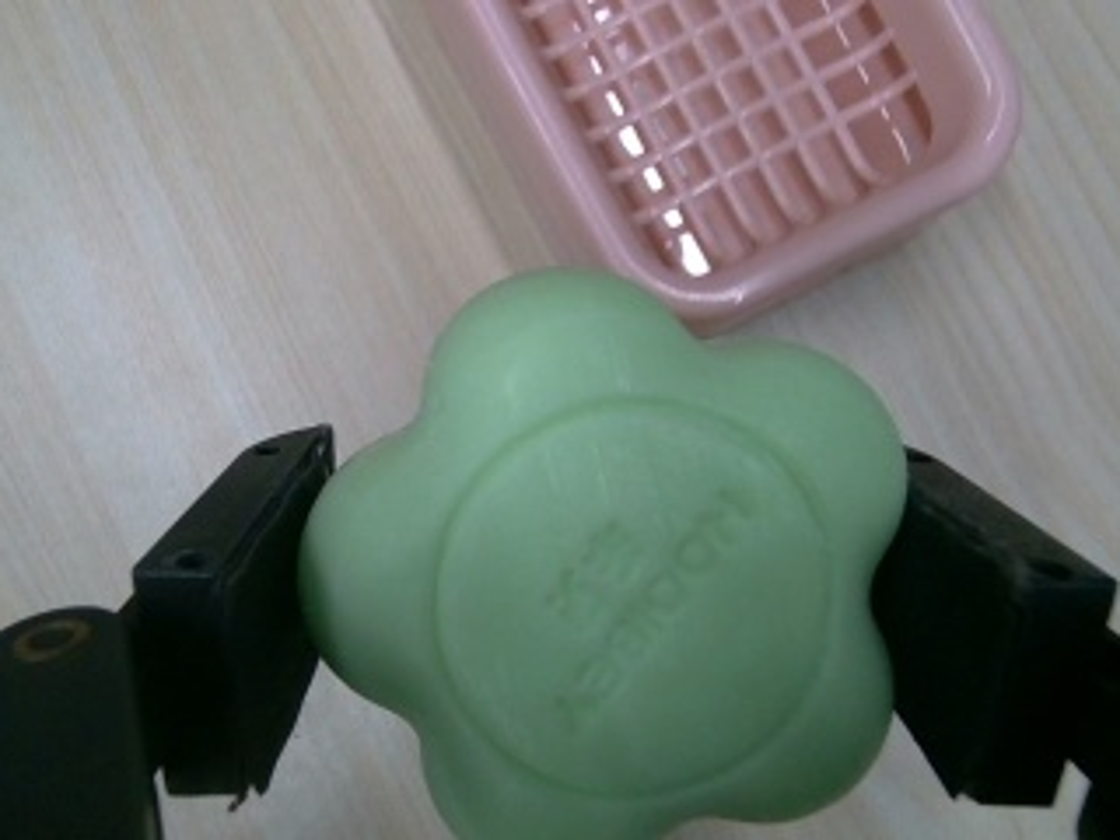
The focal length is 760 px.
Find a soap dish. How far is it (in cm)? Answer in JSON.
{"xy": [740, 120], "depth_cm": 15.5}
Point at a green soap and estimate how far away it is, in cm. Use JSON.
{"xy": [603, 579], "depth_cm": 6.7}
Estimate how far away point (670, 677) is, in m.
0.07
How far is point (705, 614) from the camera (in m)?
0.07
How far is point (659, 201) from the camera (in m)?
0.15
